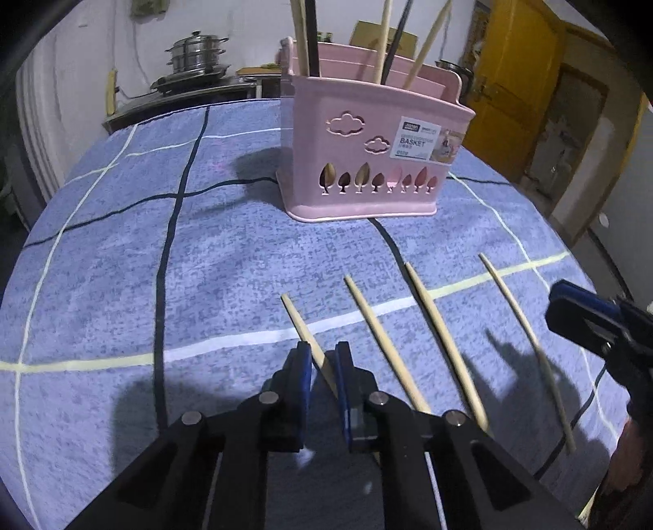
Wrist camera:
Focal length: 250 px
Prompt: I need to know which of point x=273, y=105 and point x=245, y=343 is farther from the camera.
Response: point x=273, y=105

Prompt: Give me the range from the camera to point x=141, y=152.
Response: 25.7 cm

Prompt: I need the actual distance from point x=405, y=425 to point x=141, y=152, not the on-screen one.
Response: 42.5 cm

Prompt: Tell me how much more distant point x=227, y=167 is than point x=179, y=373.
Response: 12.0 cm

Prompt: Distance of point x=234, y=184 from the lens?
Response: 20.9 cm

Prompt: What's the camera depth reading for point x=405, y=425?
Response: 6.5 cm

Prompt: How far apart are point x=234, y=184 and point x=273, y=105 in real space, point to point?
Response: 29.8 cm

